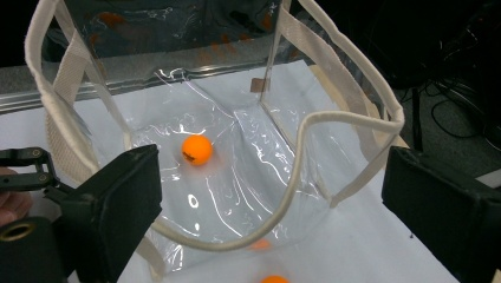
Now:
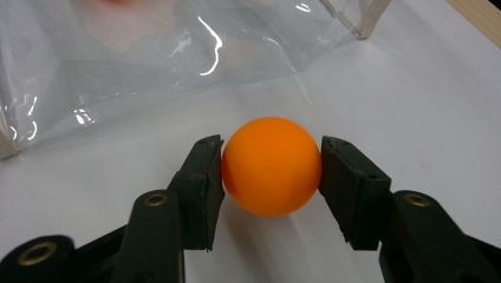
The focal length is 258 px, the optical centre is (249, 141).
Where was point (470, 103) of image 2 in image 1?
[389, 253]
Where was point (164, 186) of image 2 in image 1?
out of view
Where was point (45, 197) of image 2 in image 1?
out of view
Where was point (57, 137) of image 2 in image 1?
[178, 268]
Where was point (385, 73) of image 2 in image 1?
[342, 231]
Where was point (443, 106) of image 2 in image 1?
[372, 255]
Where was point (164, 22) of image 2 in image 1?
[226, 196]
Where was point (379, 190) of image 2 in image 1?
on the gripper
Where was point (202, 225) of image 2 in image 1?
on the gripper
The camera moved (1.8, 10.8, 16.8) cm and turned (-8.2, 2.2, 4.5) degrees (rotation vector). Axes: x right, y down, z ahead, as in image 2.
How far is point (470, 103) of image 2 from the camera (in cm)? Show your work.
Same point in image 1: (389, 253)
Lens distortion: small
Without the rotation = (389, 253) rotated by (8.2, -2.2, -4.5) degrees = (377, 200)
Disparity in y = 200 - 103 = 97 px
Pixels from centre = 200 - 141 = 59 px
Depth = (focal length * move down - pixels from centre * move ahead) / disparity = (258 * 10.8 - 59 * 16.8) / 97 = (2786.4 - 991.2) / 97 = 1795.2 / 97 = 18.5 cm
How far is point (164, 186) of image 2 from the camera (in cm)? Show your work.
Same point in image 1: out of view, so can't triangulate
Depth by eye ~ 12.6 cm
